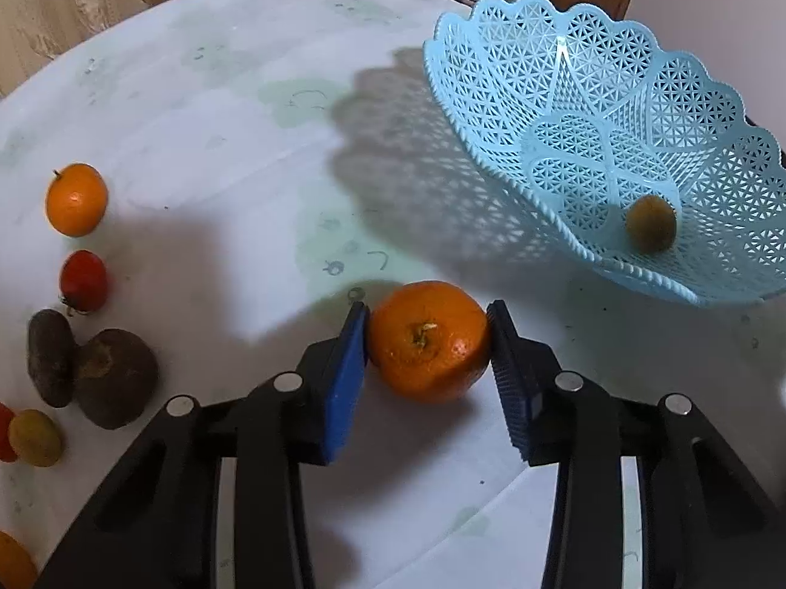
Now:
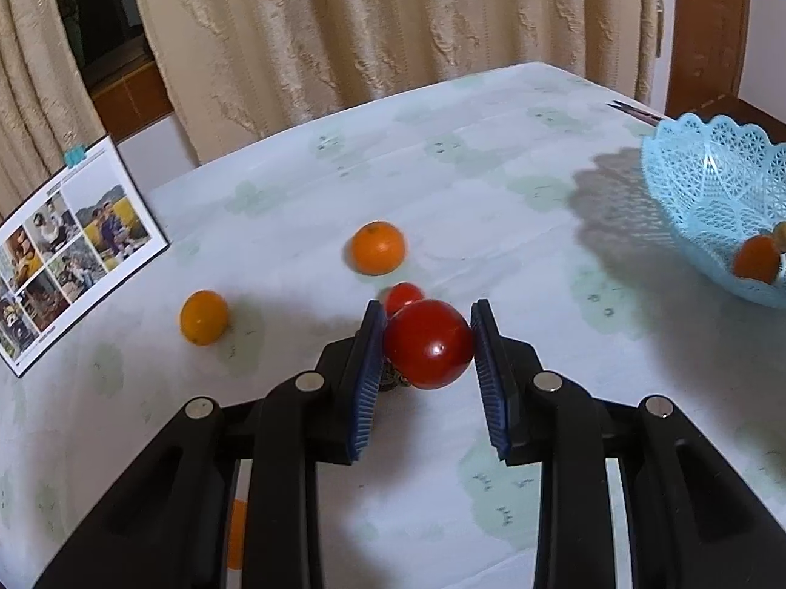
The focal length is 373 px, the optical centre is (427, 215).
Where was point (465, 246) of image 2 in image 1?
[174, 186]
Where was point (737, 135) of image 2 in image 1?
[610, 32]
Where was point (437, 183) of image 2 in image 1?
[175, 99]
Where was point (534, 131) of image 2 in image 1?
[323, 23]
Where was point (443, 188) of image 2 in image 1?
[179, 105]
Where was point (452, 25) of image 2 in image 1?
out of view
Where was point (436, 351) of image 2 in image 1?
moved
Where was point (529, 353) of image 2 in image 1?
on the gripper
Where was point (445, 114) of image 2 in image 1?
[225, 12]
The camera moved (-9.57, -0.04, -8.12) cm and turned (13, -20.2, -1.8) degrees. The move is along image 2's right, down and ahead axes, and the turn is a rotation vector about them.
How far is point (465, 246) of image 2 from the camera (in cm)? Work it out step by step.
In image 1: (174, 186)
Lens distortion: too large to triangulate
Estimated depth ~ 27.6 cm
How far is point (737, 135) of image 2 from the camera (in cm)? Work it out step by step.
In image 1: (610, 32)
Lens distortion: too large to triangulate
Estimated depth ~ 25.7 cm
